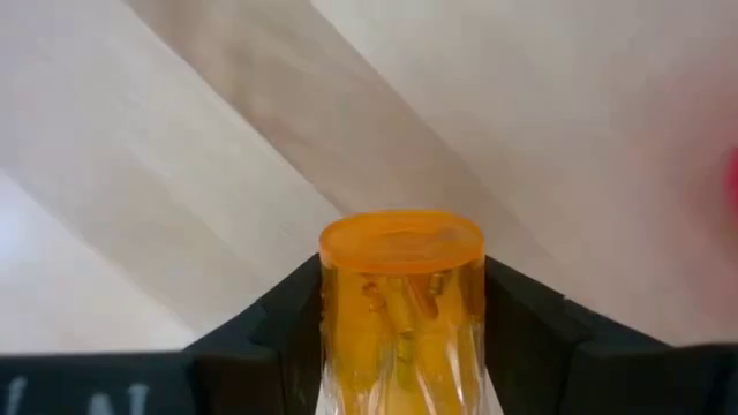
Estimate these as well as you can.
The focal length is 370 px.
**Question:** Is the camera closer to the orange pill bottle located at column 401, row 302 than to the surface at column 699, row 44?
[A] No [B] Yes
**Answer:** B

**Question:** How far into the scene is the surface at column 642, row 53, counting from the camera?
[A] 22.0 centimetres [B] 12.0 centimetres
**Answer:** B

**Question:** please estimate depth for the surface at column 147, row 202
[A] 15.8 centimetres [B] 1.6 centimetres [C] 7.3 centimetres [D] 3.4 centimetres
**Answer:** A

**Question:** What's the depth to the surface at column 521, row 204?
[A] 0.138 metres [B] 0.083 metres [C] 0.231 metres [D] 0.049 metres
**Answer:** A

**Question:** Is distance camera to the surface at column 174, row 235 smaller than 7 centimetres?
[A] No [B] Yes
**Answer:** A

